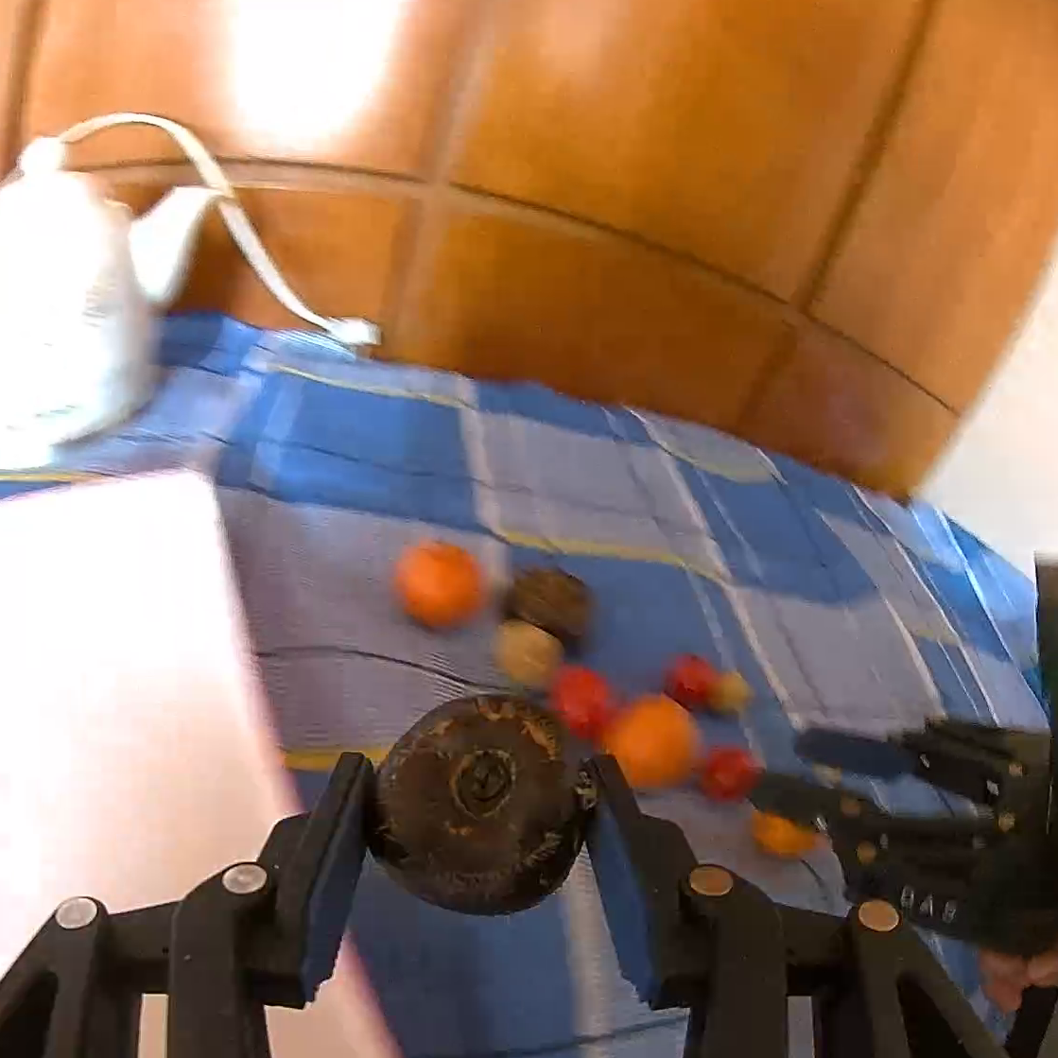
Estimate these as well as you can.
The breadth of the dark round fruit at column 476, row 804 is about 39 millimetres.
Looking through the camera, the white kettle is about 218 millimetres away.
